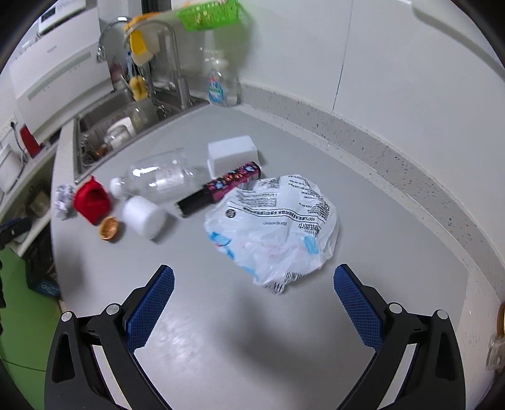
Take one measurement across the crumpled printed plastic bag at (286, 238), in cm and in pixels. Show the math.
True size ~ 12.4 cm
Opposite edges: (238, 186), (315, 270)
Size in pixels = sqrt((315 - 238)**2 + (270 - 186)**2) = 114 px
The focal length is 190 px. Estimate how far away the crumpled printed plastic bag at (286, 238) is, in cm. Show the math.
Depth = focal length * true size / size in pixels = 190 * 12.4 / 114 = 20.7 cm
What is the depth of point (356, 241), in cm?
22.6
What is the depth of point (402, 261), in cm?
20.6
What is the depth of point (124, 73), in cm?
69.9
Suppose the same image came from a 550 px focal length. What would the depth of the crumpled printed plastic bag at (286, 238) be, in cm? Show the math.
Depth = focal length * true size / size in pixels = 550 * 12.4 / 114 = 59.8 cm
